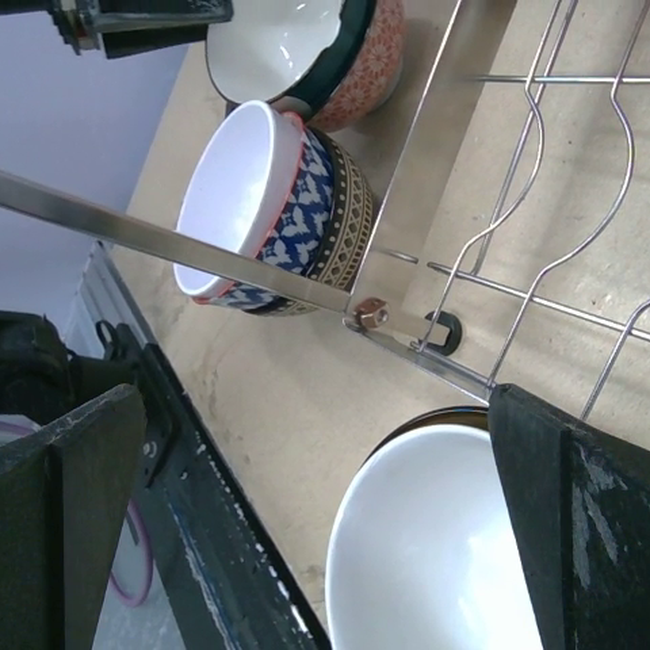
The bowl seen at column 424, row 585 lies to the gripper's right.
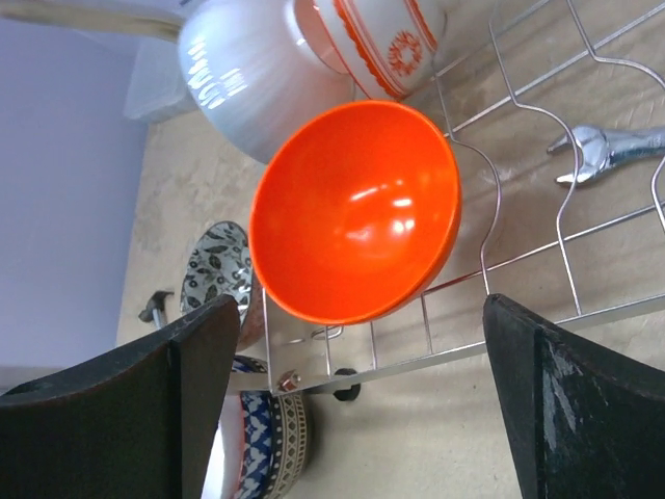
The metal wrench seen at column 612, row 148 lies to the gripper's right.
